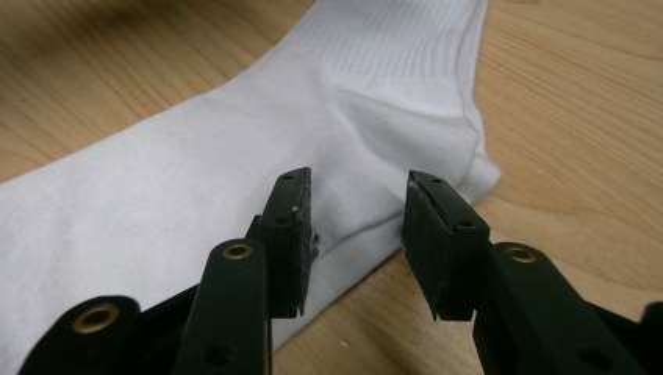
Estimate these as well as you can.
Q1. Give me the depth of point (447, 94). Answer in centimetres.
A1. 12.8cm

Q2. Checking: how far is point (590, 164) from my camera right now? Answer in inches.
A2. 4.9in

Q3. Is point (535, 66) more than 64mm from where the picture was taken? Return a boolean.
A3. true

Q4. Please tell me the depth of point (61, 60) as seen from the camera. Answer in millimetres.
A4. 149mm

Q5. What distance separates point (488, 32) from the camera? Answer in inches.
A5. 6.3in

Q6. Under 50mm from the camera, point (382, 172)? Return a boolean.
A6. false

